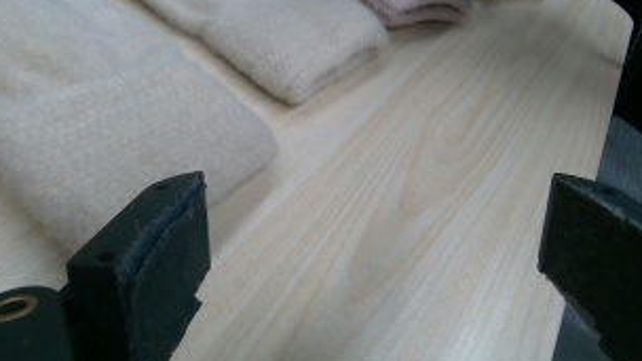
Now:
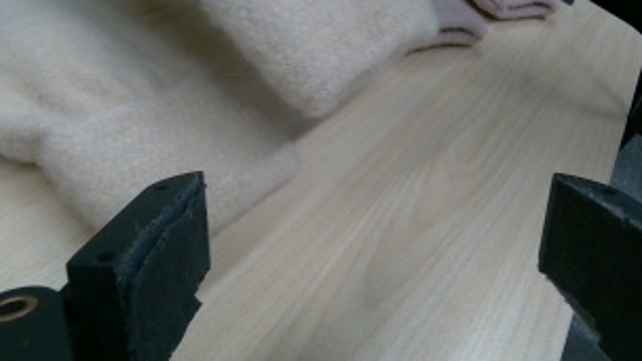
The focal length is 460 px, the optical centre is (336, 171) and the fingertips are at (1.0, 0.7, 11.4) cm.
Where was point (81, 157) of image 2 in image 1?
[26, 144]
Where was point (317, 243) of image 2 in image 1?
[297, 235]
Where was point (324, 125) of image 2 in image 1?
[303, 106]
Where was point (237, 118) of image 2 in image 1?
[208, 99]
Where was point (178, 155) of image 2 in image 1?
[140, 141]
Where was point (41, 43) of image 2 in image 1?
out of view
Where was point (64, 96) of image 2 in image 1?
[6, 74]
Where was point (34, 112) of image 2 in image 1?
out of view
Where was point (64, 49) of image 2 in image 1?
[5, 22]
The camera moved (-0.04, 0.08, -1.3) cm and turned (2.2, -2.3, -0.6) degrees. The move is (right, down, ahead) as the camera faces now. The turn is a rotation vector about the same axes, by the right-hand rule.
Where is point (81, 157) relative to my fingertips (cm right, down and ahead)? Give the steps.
In image 1: (26, 144)
Lens distortion: small
With the camera's turn undone = (26, 144) rotated by (-2.2, 2.3, 0.6) degrees = (53, 159)
Disparity in x = 53 − 81 = -28 px
Pixels from centre = 53 − 336 = -283 px
Depth = (focal length × move right − pixels from centre × move ahead) ÷ disparity = (460 × (-0.04) − (-283) × (-1.3)) ÷ (-28) = (-18.4 − 367.9) ÷ (-28) = -386.3 ÷ (-28) = 13.8 cm
Right of the camera = (x − centre x) × depth ÷ focal length = (81 − 336) × 13.8 ÷ 460 = -7.7 cm
Down from the camera = (y − centre y) × depth ÷ focal length = (157 − 171) × 13.8 ÷ 460 = -0.4 cm
From the fingertips = (right, down, depth) − fingertips = (-7.7, -0.4, 13.8) − (1.0, 0.7, 11.4) = (-8.7, -1.1, 2.4) cm
Between the fingers? no
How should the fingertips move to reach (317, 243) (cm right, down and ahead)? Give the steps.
In image 1: (297, 235)
Lens distortion: small, but the parallax is too slight for a reliable depth
Estimated depth ≈ 16.5 cm
Right of the camera = (x − centre x) × depth ÷ focal length = (317 − 336) × 16.5 ÷ 460 = -0.7 cm
Down from the camera = (y − centre y) × depth ÷ focal length = (243 − 171) × 16.5 ÷ 460 = 2.6 cm
From the fingertips = (right, down, depth) − fingertips = (-0.7, 2.6, 16.5) − (1.0, 0.7, 11.4) = (-1.7, 1.9, 5.1) cm
Between the fingers? no
